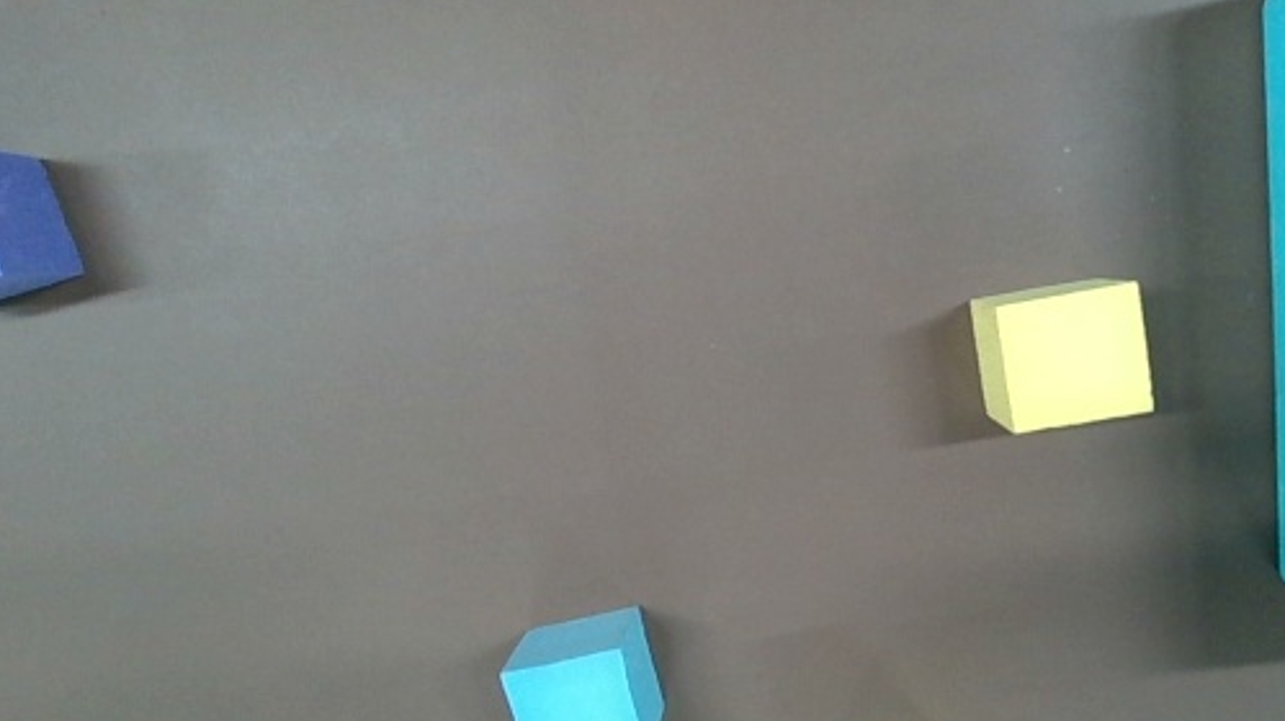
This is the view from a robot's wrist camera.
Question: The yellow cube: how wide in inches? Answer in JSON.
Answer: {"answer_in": 3.0}

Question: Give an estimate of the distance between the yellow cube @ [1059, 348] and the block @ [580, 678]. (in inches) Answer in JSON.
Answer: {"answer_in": 10.6}

